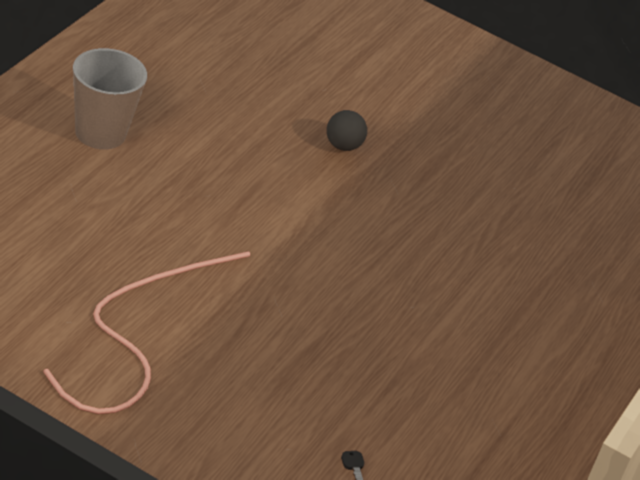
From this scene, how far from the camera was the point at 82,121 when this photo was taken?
1905 millimetres

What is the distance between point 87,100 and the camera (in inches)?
73.98

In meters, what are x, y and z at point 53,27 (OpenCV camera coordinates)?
(-0.477, -0.380, 3.424)

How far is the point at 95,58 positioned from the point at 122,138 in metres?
0.084

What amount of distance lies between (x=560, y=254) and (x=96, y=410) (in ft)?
1.773

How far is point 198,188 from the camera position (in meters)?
1.910

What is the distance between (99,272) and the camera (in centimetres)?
179.2

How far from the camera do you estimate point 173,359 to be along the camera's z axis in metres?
1.727

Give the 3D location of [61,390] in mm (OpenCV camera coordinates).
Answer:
(-225, 131, 1666)

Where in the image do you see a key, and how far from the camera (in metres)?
[353, 462], 1.672 metres

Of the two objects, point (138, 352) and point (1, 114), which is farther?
point (1, 114)

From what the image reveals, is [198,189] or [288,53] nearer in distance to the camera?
[198,189]

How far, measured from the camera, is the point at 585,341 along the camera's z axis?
1854 mm

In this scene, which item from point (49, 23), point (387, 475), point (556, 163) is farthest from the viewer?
point (49, 23)

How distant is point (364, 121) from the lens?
198.5 centimetres

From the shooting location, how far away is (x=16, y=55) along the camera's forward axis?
334.2 cm

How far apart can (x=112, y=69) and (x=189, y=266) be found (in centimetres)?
24.2

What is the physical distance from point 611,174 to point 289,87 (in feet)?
1.179

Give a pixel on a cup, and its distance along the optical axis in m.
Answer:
(106, 96), 1.867 m
